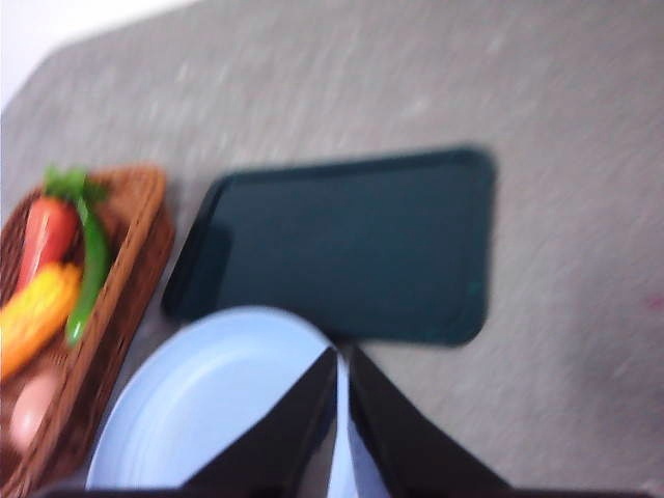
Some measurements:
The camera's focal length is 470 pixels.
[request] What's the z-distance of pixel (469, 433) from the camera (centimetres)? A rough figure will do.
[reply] 26 cm
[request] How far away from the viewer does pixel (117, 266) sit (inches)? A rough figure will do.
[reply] 14 in
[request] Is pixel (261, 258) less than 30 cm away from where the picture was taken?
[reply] no
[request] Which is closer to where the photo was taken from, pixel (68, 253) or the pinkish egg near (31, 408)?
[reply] the pinkish egg near (31, 408)
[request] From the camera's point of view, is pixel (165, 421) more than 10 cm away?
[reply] yes
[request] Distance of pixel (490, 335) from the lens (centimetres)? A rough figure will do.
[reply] 28 cm
